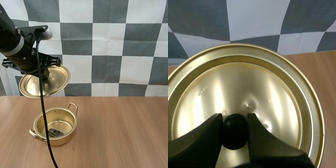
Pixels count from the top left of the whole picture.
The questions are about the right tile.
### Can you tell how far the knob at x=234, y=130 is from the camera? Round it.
0.12 m

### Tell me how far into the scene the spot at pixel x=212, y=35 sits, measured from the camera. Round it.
0.37 m

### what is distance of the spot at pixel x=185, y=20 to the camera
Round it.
0.32 m

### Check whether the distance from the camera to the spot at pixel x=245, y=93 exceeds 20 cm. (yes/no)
no

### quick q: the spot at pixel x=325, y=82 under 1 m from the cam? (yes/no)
yes

